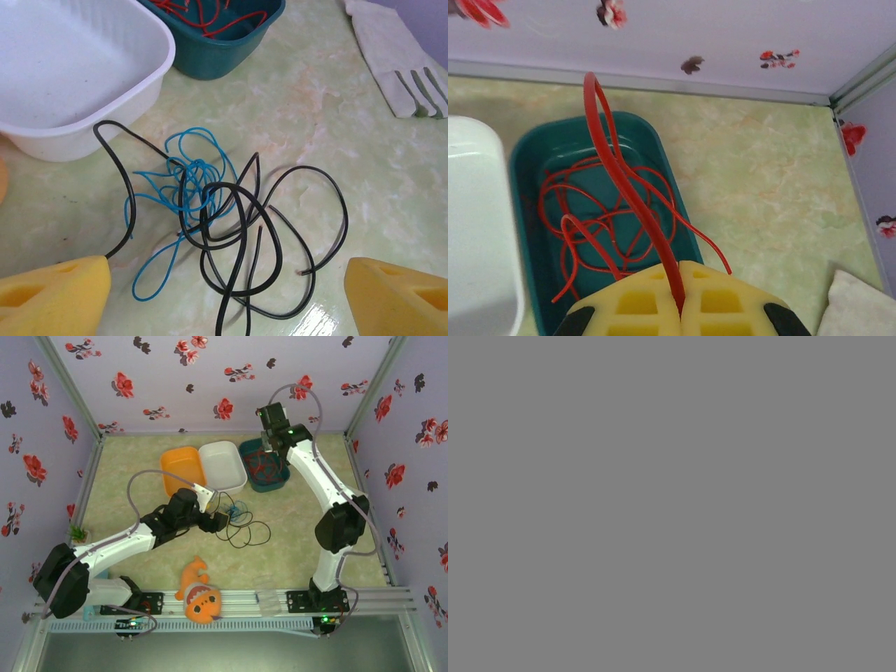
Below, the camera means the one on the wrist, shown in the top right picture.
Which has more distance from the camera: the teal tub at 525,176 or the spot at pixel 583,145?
the spot at pixel 583,145
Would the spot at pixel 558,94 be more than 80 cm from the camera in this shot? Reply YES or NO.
NO
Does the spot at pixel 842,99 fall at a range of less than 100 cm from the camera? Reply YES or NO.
YES
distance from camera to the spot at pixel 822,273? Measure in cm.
about 38.1 cm
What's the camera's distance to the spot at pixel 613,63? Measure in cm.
about 42.1 cm
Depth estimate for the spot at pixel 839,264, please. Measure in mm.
about 391 mm
